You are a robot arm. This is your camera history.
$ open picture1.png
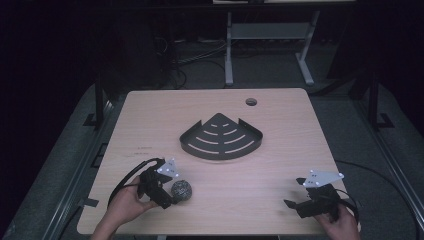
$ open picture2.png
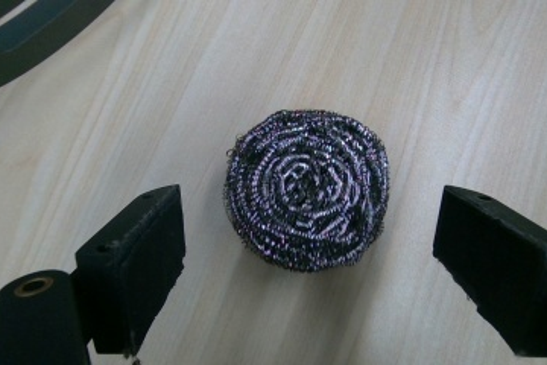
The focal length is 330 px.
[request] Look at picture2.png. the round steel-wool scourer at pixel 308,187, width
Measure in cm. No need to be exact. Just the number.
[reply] 5
